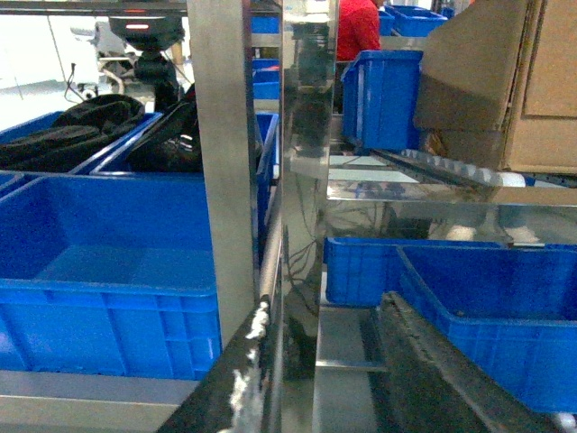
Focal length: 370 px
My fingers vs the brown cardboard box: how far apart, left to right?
right by 200 millimetres
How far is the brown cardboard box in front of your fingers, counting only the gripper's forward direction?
approx. 315 millimetres
